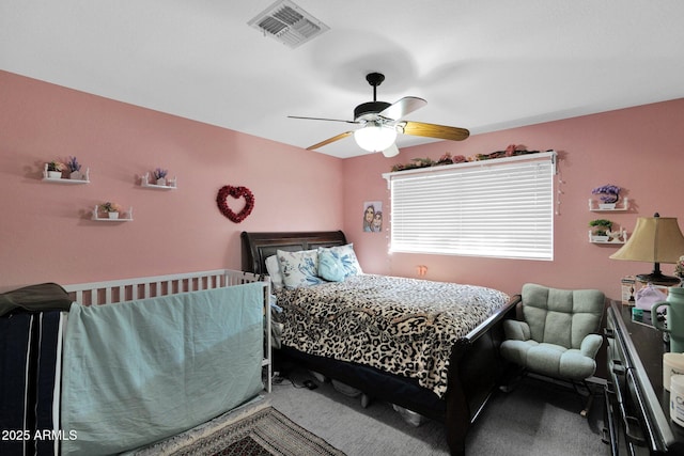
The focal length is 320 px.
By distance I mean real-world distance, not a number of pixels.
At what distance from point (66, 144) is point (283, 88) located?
169 cm

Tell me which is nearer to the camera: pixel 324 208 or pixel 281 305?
pixel 281 305

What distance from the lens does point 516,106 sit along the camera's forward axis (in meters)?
2.74

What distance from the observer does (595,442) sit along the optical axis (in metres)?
2.08

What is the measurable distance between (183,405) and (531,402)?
268 cm

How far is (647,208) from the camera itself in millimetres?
2646

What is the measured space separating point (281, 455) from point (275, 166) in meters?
2.89

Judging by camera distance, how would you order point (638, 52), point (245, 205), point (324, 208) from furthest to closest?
point (324, 208) → point (245, 205) → point (638, 52)

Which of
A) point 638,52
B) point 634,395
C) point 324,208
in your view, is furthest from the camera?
point 324,208

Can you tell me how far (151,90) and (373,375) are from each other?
9.04 feet

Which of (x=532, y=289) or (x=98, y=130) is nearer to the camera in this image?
(x=98, y=130)

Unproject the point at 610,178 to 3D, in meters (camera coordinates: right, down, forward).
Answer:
(2.38, -0.44, 2.79)

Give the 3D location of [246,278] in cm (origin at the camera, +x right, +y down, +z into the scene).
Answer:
(-90, 47, 297)

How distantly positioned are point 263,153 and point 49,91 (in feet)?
6.06

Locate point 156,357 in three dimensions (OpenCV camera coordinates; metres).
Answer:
(-1.20, 0.83, 2.03)

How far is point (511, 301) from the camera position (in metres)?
2.90

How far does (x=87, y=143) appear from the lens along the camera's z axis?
2467mm

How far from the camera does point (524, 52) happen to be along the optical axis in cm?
192

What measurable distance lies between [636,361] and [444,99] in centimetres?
211

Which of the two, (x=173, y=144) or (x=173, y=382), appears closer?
(x=173, y=382)

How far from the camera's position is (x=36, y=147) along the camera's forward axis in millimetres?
2252

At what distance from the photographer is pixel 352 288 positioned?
10.0ft

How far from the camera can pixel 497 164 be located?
337 cm
